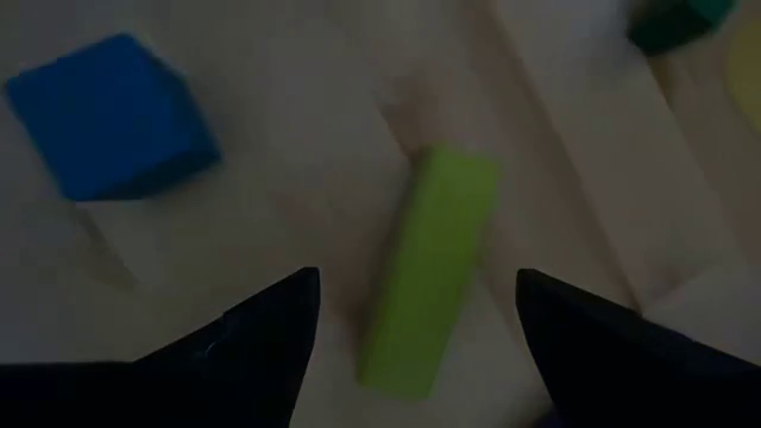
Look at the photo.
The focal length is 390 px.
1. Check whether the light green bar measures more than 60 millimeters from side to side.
nope
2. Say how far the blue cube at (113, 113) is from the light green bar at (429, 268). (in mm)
around 90 millimeters
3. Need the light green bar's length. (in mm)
around 78 millimeters
